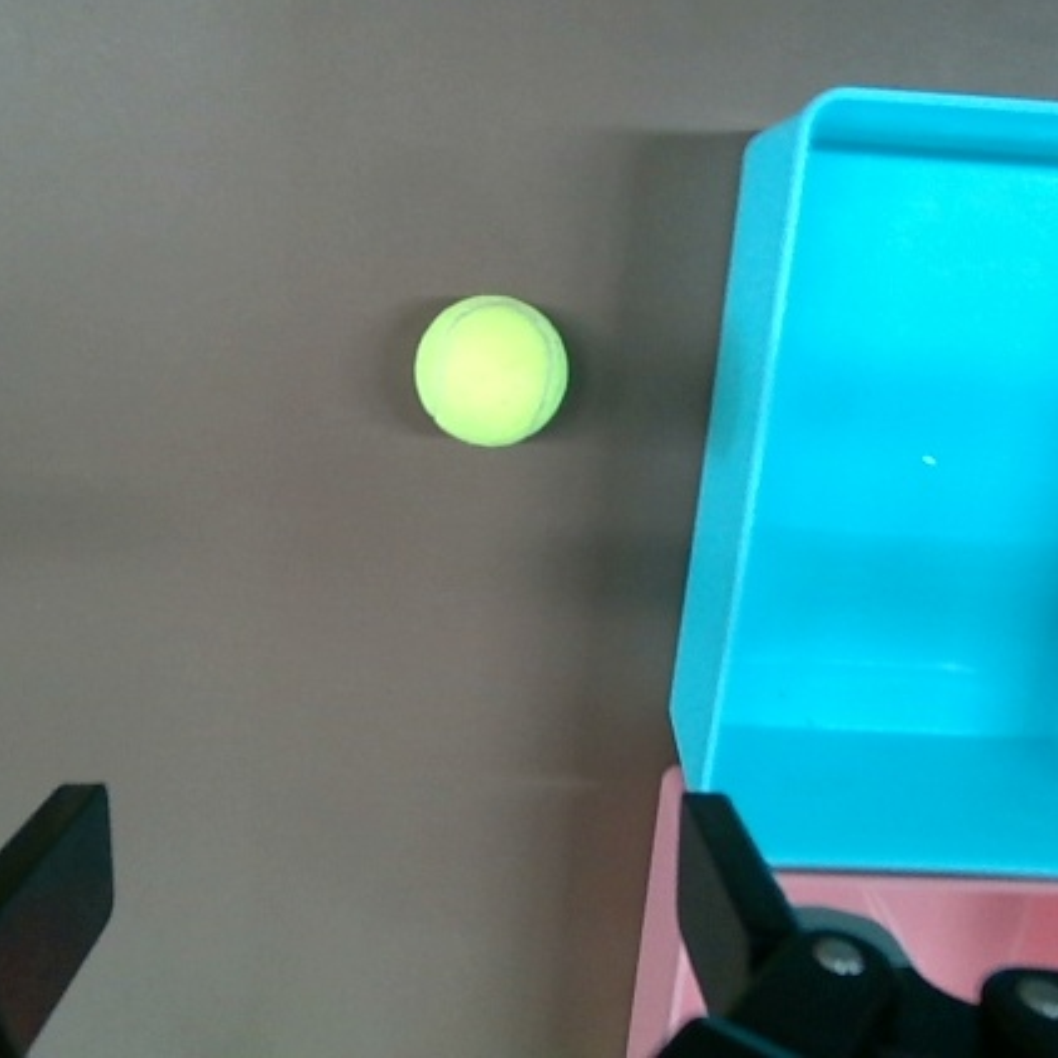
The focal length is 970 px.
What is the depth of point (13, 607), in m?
0.491
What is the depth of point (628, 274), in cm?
45.1
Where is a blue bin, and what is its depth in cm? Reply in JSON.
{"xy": [971, 643], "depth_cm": 50.2}
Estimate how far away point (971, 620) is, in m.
0.499
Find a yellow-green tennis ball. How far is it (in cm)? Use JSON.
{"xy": [492, 357], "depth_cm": 39.5}
